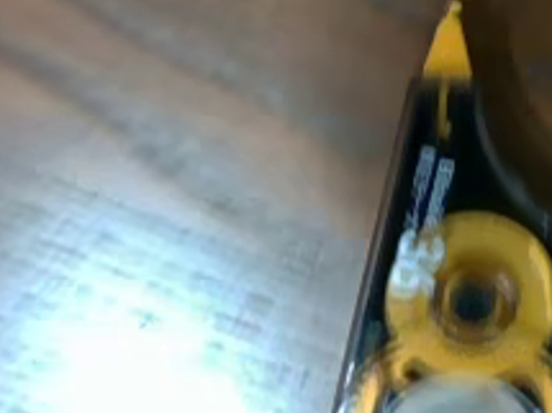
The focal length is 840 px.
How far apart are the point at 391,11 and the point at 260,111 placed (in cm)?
2.8

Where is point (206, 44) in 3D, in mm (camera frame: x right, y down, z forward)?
(-11, -27, 148)

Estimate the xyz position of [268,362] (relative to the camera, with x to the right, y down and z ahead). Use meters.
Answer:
(-0.001, 0.030, 0.159)

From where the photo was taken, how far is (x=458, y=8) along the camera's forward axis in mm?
132

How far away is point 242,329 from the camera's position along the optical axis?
15.9 centimetres

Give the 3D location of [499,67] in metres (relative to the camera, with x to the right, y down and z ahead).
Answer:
(0.038, -0.024, 0.139)

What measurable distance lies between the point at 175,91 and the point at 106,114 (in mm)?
13

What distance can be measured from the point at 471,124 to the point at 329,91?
26 mm

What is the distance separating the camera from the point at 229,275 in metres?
0.157

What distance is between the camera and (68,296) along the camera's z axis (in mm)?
165

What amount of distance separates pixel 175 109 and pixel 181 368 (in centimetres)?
4.9

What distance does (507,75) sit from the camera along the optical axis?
139 mm

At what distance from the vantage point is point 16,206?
0.534ft

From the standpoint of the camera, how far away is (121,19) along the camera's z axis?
0.494ft

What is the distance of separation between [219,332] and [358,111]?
49mm

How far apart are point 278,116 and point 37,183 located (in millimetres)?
46

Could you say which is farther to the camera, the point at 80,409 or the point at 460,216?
the point at 80,409

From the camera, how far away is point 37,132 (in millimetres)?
158

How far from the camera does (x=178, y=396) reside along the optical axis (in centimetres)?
16.5

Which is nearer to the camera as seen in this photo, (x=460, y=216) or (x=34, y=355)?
(x=460, y=216)
